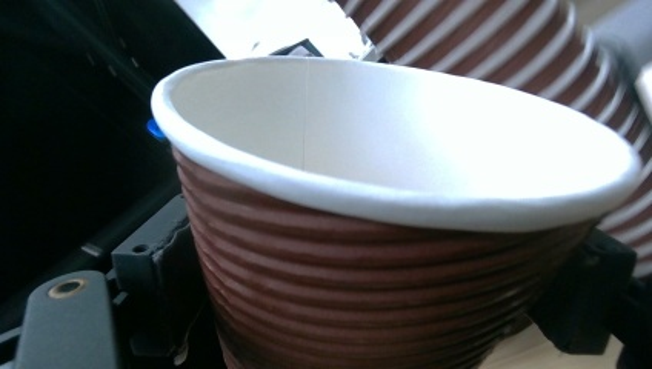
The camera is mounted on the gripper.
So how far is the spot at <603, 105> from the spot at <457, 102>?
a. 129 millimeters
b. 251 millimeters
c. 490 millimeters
a. 129 millimeters
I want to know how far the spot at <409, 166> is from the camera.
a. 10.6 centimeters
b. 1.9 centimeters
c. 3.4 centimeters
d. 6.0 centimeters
a. 10.6 centimeters
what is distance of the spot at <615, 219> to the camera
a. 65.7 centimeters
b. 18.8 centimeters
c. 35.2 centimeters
b. 18.8 centimeters
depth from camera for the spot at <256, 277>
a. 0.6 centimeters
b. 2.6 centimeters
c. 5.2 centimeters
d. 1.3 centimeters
c. 5.2 centimeters
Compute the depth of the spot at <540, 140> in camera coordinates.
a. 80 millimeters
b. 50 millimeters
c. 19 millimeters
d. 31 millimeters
a. 80 millimeters
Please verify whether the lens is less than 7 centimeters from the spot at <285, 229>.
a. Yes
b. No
a. Yes
